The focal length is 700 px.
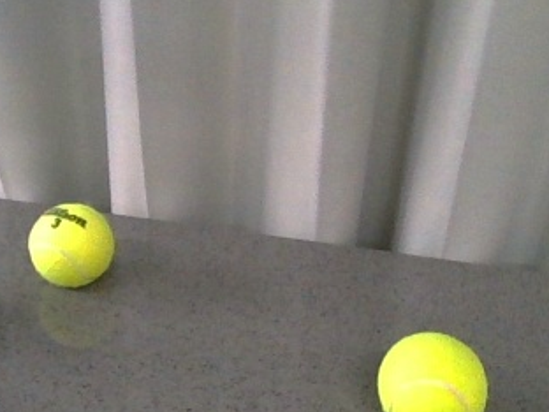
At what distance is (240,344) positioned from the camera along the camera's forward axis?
1.747 feet

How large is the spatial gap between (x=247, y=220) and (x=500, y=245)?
24.1cm

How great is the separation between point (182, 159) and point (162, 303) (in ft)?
0.516

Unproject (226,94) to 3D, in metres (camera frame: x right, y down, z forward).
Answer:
(-0.045, -0.103, 0.649)

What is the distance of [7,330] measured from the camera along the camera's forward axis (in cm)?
53.0

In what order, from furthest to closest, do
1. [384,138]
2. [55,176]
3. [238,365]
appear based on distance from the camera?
[55,176] > [384,138] > [238,365]

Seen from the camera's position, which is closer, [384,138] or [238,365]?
[238,365]

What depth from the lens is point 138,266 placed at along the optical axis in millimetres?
617

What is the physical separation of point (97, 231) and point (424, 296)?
280 millimetres

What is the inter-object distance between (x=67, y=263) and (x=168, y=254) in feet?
0.365

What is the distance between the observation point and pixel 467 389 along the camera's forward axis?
1.425 feet

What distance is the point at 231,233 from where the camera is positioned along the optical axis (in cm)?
67.9

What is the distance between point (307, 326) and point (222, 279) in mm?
93

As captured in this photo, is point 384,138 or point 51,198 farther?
point 51,198

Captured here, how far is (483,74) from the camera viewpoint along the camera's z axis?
1.869 feet

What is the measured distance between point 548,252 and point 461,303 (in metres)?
0.144

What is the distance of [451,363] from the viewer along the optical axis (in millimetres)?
439

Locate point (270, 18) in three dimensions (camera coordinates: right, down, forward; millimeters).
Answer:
(-5, -158, 597)

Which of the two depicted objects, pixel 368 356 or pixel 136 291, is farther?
pixel 136 291

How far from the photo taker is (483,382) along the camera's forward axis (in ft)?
1.471

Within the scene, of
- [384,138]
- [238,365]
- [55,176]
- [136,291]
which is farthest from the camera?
[55,176]

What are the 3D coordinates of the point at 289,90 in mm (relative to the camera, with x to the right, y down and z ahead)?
(12, -99, 612)

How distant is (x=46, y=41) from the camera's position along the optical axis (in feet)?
2.112
